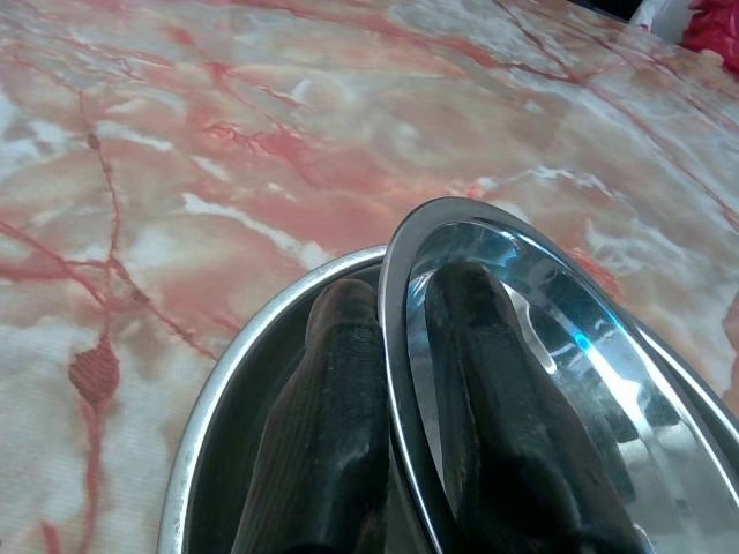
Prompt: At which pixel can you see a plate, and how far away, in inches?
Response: column 225, row 375, 5.9 inches

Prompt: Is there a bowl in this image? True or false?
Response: True

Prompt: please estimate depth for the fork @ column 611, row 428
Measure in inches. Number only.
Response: Not in frame

